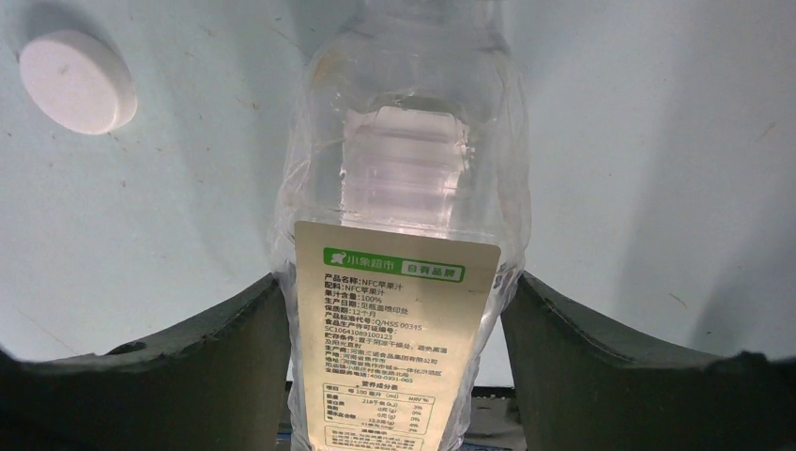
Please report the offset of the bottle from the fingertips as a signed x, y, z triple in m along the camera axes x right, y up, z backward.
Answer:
(0.011, 0.042, 0.039)
